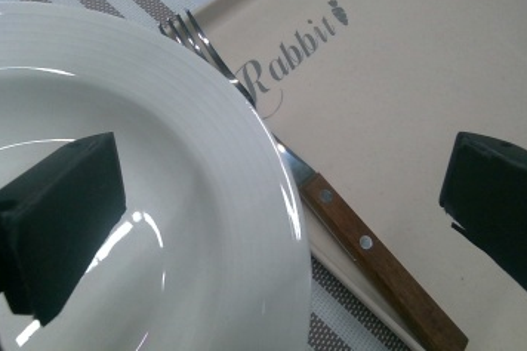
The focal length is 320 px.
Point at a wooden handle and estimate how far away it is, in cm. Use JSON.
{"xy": [435, 329], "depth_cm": 13.5}
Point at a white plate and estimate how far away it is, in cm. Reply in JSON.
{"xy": [196, 283], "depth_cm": 12.7}
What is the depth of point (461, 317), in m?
0.149
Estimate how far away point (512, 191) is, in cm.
6.8
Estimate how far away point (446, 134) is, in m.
0.181
